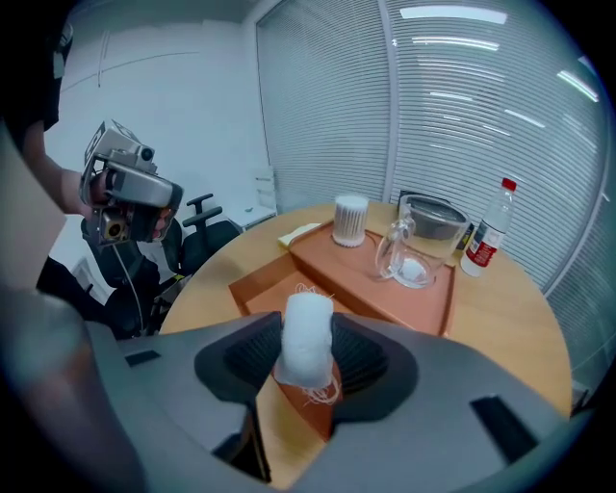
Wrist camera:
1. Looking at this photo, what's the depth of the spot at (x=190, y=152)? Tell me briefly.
Around 900 mm.
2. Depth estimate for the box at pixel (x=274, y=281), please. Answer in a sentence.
The depth is 254 mm.
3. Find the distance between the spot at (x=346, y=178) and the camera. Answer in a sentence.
The spot at (x=346, y=178) sits about 846 mm away.
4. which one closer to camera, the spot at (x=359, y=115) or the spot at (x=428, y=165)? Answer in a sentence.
The spot at (x=428, y=165) sits closer.
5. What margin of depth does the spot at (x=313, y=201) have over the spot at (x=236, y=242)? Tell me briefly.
About 719 mm further away.
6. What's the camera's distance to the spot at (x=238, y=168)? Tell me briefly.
1250 mm from the camera.
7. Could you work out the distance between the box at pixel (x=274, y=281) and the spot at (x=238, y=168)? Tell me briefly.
Looks like 1421 mm.
